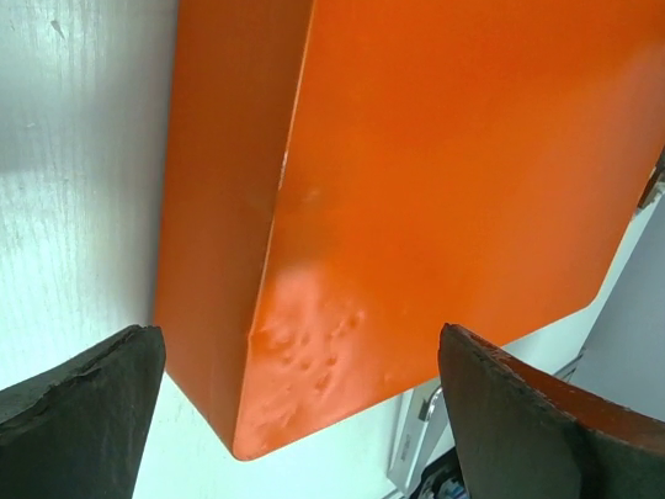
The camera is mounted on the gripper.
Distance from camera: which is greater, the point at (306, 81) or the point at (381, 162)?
point at (381, 162)
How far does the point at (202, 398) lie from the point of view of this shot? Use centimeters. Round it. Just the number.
20
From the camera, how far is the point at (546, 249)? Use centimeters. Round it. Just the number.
30
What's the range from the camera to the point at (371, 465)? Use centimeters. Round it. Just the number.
48
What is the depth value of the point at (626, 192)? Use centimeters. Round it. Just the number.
34
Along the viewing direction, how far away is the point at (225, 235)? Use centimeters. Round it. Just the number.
17
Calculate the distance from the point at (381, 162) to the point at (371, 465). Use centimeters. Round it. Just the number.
38
